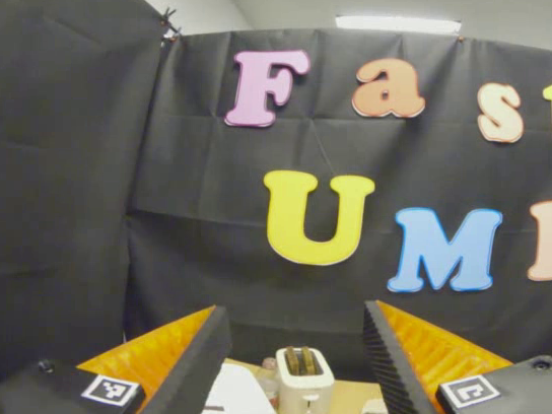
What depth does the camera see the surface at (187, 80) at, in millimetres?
Approximately 1133mm
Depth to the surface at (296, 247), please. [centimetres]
Approximately 95.6cm
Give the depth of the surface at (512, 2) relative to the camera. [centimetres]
Approximately 159.8cm
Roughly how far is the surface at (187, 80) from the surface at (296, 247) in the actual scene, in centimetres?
Approximately 81.6cm
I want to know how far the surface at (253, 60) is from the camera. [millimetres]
Approximately 1052mm
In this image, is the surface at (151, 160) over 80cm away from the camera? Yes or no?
Yes
